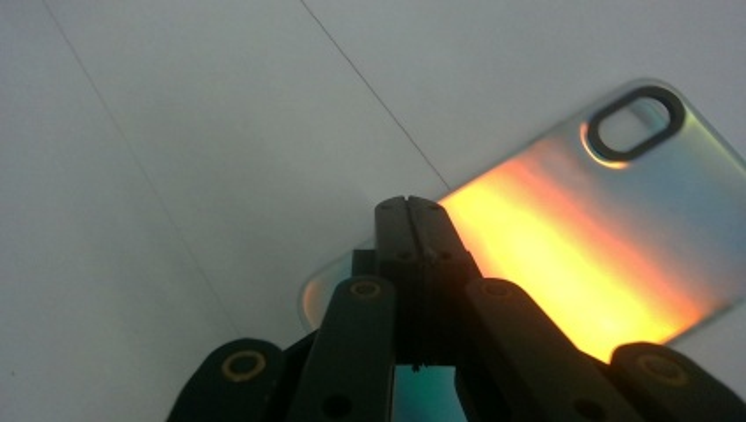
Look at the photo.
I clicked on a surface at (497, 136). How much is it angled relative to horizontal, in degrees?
about 0 deg
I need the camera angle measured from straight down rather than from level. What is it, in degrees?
about 11 deg
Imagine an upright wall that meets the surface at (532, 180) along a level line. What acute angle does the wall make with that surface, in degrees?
about 89 deg
